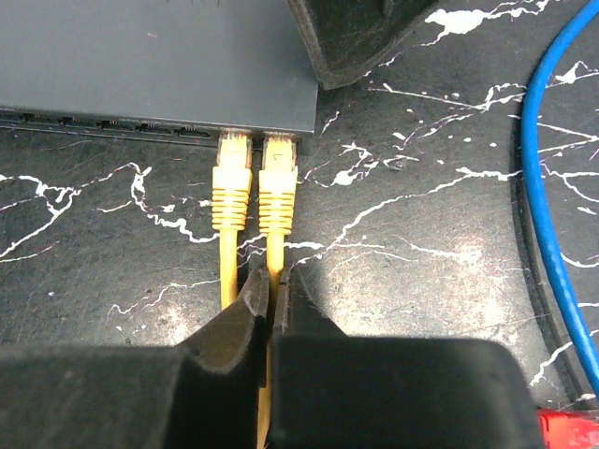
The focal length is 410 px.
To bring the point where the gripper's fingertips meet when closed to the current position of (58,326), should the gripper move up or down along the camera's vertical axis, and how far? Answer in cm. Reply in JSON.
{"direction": "down", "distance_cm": 1.9}

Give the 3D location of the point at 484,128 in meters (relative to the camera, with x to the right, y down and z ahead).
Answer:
(0.075, -0.039, 0.165)

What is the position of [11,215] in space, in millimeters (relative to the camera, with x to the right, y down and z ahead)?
(-112, -3, 156)

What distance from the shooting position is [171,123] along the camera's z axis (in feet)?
0.462

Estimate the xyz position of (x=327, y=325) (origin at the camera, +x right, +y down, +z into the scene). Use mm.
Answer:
(6, 22, 89)

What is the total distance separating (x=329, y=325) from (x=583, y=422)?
11.4 cm

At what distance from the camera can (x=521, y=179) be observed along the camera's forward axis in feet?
0.530

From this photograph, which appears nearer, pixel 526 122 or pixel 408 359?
pixel 408 359

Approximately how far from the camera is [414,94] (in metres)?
0.166

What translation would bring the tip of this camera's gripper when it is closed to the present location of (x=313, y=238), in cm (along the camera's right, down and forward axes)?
(1.3, -1.4, 0.8)

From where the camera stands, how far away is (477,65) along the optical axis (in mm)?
169

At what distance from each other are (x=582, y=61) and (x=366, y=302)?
0.137 meters

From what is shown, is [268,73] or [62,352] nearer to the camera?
[62,352]

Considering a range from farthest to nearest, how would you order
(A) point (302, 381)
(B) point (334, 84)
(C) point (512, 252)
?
(C) point (512, 252)
(B) point (334, 84)
(A) point (302, 381)

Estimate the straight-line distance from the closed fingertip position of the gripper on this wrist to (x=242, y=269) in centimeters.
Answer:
1.4

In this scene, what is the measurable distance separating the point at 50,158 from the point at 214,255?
77 mm

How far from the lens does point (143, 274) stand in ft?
0.503

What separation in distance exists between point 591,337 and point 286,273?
0.118 m

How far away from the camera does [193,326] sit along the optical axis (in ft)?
0.495

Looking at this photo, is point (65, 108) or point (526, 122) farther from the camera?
point (526, 122)

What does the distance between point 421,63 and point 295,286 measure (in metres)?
0.112

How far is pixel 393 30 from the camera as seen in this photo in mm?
115

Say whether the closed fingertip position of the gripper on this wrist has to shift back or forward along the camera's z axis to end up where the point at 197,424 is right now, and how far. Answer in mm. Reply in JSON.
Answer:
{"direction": "back", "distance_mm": 105}

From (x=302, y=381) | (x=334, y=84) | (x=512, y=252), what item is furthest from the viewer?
(x=512, y=252)

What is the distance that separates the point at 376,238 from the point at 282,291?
2.12 inches

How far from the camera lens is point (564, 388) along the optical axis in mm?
149

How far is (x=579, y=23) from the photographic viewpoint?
167mm
